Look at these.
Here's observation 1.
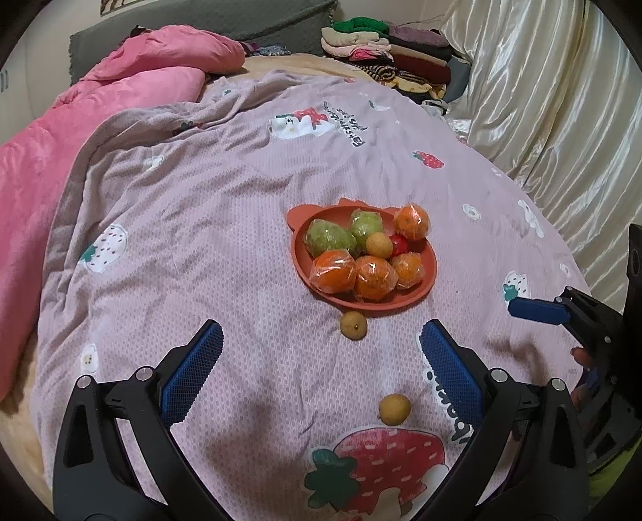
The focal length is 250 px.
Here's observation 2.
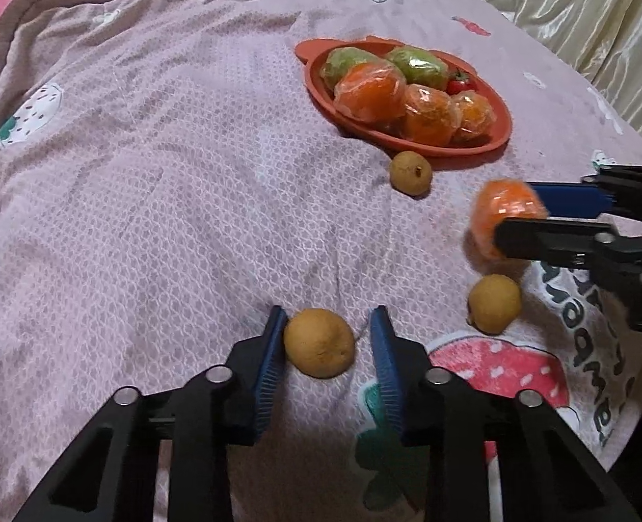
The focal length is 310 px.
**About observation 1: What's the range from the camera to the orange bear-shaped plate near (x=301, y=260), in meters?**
0.232

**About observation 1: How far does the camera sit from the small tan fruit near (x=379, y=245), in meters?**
0.229

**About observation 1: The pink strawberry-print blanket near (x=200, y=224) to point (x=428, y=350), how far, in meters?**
0.236

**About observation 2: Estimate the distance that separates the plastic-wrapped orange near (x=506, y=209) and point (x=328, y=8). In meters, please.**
0.285

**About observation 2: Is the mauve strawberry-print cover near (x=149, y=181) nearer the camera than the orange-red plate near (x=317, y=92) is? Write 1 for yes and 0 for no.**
1

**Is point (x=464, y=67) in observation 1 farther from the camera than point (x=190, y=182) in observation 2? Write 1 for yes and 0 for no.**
1

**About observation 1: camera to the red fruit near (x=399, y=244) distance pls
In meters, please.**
0.255

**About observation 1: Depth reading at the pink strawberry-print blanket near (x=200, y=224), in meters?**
0.238

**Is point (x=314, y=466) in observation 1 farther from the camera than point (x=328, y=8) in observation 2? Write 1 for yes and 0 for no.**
0

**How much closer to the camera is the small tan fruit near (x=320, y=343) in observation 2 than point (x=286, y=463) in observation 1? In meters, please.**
0.024

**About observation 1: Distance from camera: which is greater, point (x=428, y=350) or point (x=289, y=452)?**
point (x=289, y=452)

